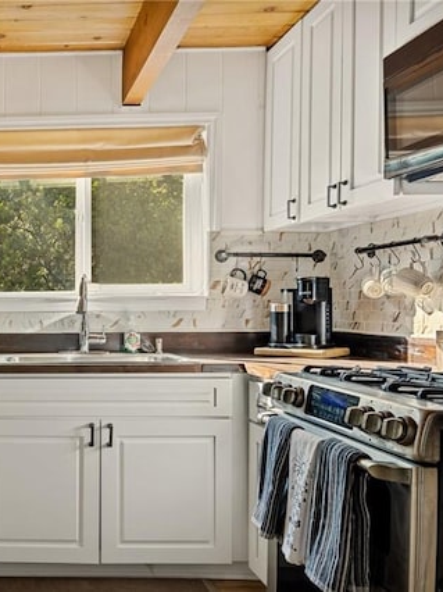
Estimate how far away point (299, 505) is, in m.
1.879
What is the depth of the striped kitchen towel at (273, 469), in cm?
209.6
